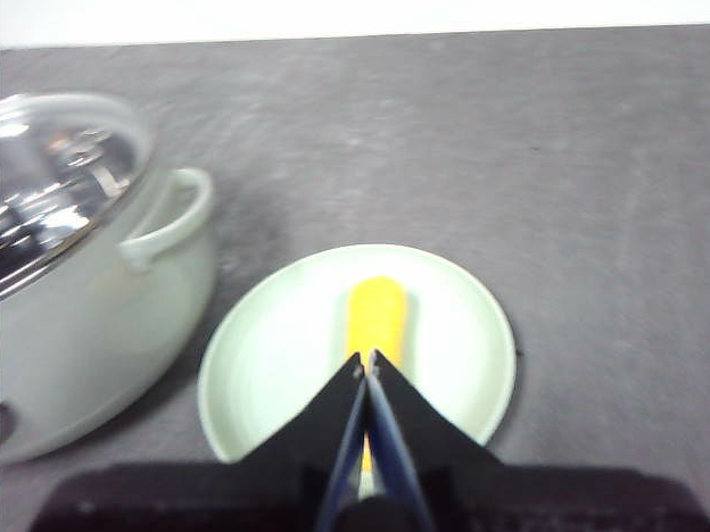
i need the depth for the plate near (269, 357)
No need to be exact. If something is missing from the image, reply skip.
364 millimeters, roughly.
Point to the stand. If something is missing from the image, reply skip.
skip
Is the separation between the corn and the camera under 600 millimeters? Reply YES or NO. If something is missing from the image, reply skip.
YES.
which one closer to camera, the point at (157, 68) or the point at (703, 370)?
That's the point at (703, 370).
